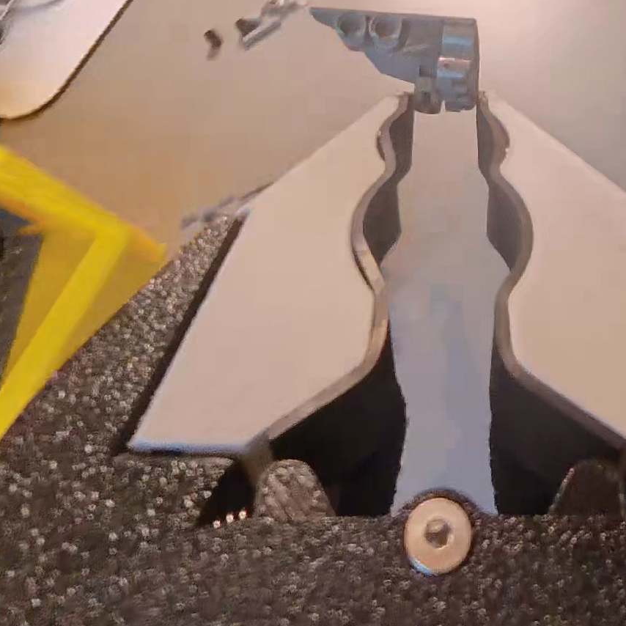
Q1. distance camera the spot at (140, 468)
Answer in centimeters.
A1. About 7.3cm from the camera.

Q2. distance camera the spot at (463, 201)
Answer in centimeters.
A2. About 25.4cm from the camera.

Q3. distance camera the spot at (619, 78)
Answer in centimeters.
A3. About 23.0cm from the camera.

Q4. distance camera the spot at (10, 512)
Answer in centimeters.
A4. About 7.3cm from the camera.

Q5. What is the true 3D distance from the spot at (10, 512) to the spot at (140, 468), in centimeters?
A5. Roughly 1.1cm in a straight line.

